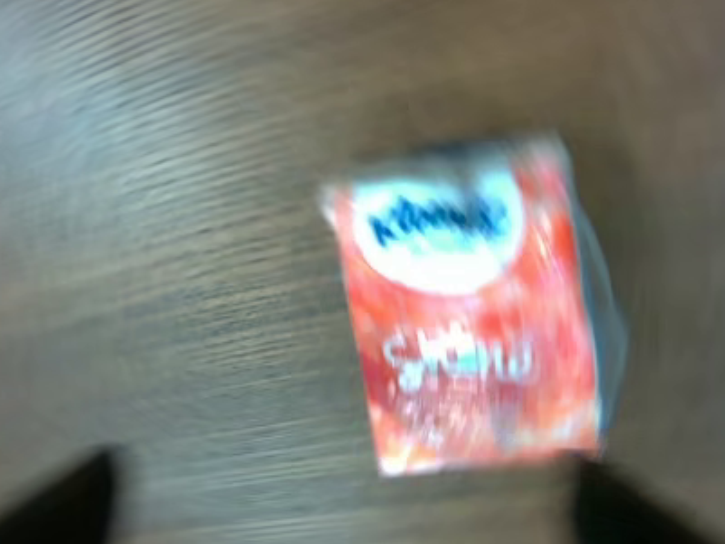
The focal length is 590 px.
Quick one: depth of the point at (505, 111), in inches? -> about 5.6 inches
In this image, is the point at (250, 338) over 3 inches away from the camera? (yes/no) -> yes
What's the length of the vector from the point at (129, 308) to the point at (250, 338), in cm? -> about 4.0 centimeters
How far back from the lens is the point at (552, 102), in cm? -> about 14.1 centimeters
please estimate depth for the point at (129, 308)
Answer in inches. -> about 7.0 inches
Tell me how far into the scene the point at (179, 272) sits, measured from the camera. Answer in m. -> about 0.171 meters
